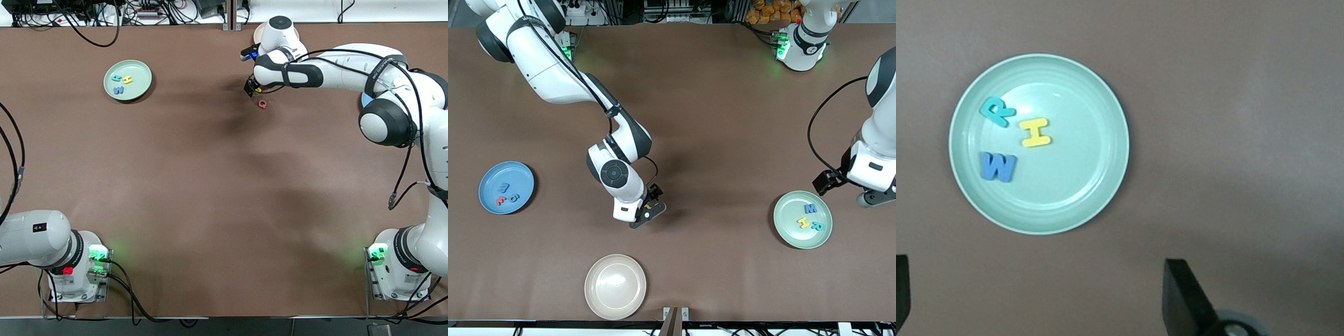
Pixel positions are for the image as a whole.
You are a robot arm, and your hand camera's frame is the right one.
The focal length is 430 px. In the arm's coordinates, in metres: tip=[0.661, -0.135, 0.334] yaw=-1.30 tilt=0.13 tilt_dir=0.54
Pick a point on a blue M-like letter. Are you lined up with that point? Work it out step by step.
Blue M-like letter: pixel (996, 168)
Going straight down, the gripper lands at: (1067, 182)
Offset right in the image ≈ -0.080 m
Offset up in the image ≈ 0.017 m
Image right, in the arm's axes = (cos(yaw), sin(yaw)) = (cos(-1.30), sin(-1.30)) = (0.267, -0.964)
Image up, in the arm's axes = (-sin(yaw), cos(yaw)) = (0.964, 0.267)
Move = offset right · image right + offset up · image up = -0.080 · (0.267, -0.964) + 0.017 · (0.964, 0.267) = (-0.005, 0.082) m
Target = tip + move = (0.661, -0.135) + (-0.005, 0.082) = (0.656, -0.053) m
Distance to move = √((-0.005)² + 0.082²) = 0.082 m
Lined up (within 0.02 m)? 0.082 ≥ 0.02, so no
